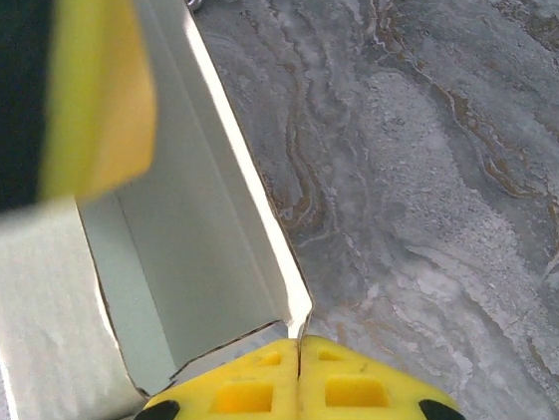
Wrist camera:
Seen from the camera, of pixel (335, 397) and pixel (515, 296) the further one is pixel (515, 296).
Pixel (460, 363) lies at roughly 20.6 centimetres from the camera.
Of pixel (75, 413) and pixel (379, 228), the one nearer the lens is pixel (75, 413).
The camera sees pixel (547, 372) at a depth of 20.1 centimetres.
